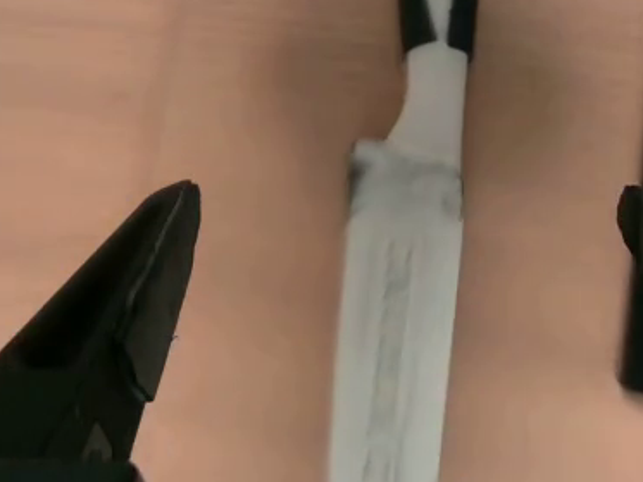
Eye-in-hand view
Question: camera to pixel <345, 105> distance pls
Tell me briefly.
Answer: Relative to the camera, pixel <345, 105> sits at a depth of 23.1cm.

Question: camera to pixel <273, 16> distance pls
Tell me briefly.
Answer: Relative to the camera, pixel <273, 16> sits at a depth of 23.7cm.

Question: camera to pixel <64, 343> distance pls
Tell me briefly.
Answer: Relative to the camera, pixel <64, 343> sits at a depth of 8.3cm.

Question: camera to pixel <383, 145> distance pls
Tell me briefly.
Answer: Relative to the camera, pixel <383, 145> sits at a depth of 21.5cm.

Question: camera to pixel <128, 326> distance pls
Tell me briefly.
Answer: Relative to the camera, pixel <128, 326> sits at a depth of 8.7cm.

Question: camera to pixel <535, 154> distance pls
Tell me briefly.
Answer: Relative to the camera, pixel <535, 154> sits at a depth of 21.7cm.

